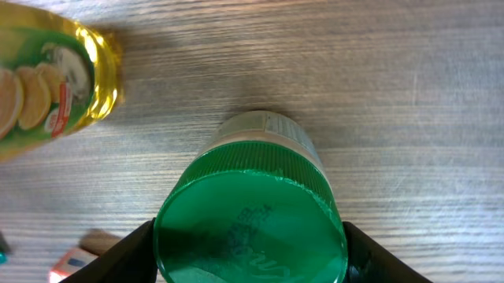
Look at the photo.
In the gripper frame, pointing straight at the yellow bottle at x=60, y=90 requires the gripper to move up.
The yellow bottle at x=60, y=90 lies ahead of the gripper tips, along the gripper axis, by 4.1 centimetres.
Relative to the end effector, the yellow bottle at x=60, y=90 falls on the left.
